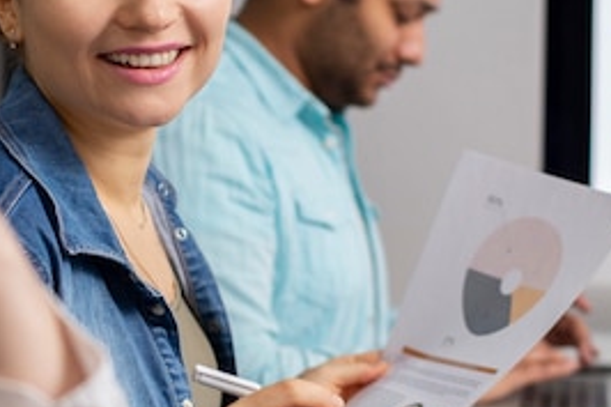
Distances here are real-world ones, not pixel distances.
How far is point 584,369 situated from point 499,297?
33.7 inches

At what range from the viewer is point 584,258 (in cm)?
146

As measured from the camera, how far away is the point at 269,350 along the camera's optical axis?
6.76 feet

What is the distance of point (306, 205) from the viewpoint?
7.84ft

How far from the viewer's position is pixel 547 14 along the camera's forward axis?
257 centimetres

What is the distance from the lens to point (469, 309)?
5.16ft

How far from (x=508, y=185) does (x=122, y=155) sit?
0.37m

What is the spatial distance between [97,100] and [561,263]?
0.44 metres

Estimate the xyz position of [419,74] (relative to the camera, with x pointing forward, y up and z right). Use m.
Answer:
(3.36, 0.26, 0.23)

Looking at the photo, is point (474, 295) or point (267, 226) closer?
point (474, 295)

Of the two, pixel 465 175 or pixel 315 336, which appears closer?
pixel 465 175

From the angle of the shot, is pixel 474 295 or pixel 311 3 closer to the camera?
pixel 474 295

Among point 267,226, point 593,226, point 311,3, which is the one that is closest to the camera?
point 593,226

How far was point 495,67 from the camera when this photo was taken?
132 inches

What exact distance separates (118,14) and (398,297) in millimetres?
1977

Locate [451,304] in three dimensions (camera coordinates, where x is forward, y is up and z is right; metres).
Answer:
(1.60, -0.10, 0.14)

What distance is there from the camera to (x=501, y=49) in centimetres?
335

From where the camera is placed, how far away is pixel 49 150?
4.63ft

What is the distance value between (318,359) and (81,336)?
138cm

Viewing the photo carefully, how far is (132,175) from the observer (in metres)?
1.55

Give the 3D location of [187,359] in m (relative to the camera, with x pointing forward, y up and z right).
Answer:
(1.55, -0.15, -0.11)

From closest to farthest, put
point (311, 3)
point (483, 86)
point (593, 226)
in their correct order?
1. point (593, 226)
2. point (311, 3)
3. point (483, 86)

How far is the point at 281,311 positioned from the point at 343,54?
0.49m
